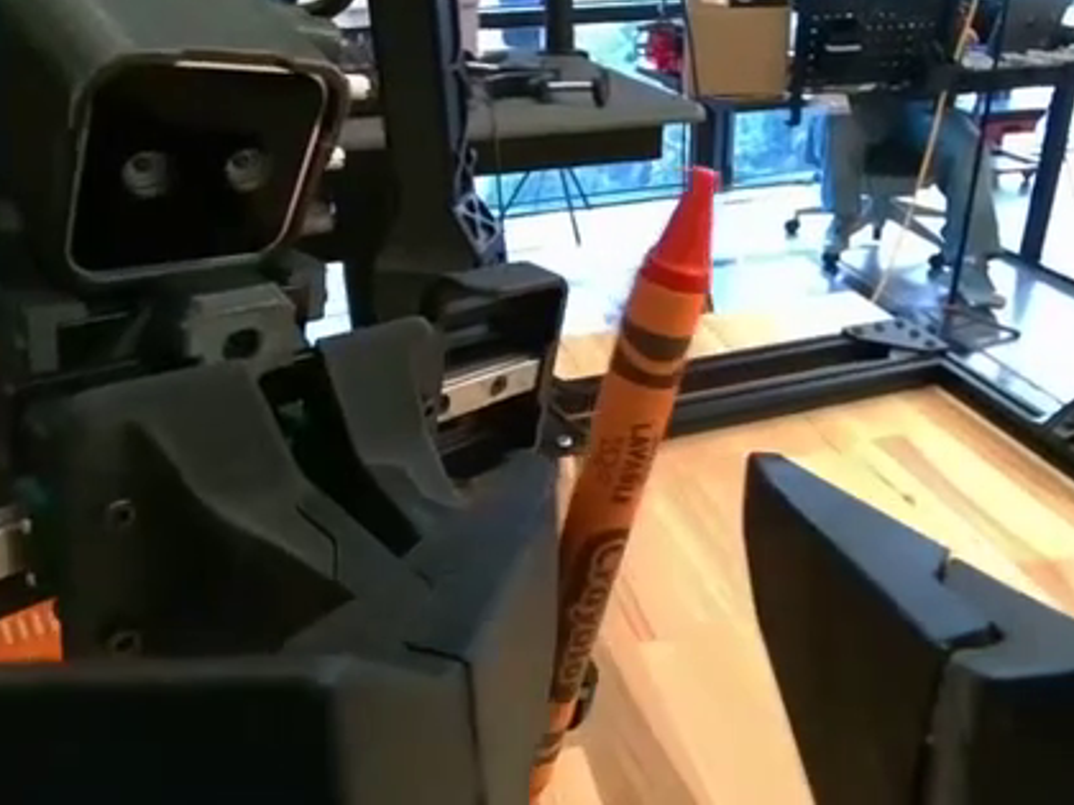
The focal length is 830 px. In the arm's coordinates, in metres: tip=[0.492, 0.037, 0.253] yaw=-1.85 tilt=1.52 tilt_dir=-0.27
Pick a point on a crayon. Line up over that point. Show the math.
Crayon: at (676, 277)
Going straight down, the gripper lands at: (667, 486)
Error right in the image ≈ 0.000 m
Error up in the image ≈ -0.009 m (measured parallel to the ground, though from here the point appears above the landing spot)
Image right, in the arm's axes = (cos(yaw), sin(yaw)) = (cos(-1.85), sin(-1.85)) = (-0.276, -0.961)
Image up, in the arm's axes = (-sin(yaw), cos(yaw)) = (0.961, -0.276)
Move = error right · image right + error up · image up = 0.000 · (-0.276, -0.961) + (-0.009) · (0.961, -0.276) = (-0.009, 0.002) m
Target = tip + move = (0.492, 0.037) + (-0.009, 0.002) = (0.483, 0.039) m
Distance to move = √((-0.009)² + 0.002²) = 0.009 m
Lined up before moving (within 0.02 m)? 0.009 < 0.02, so yes
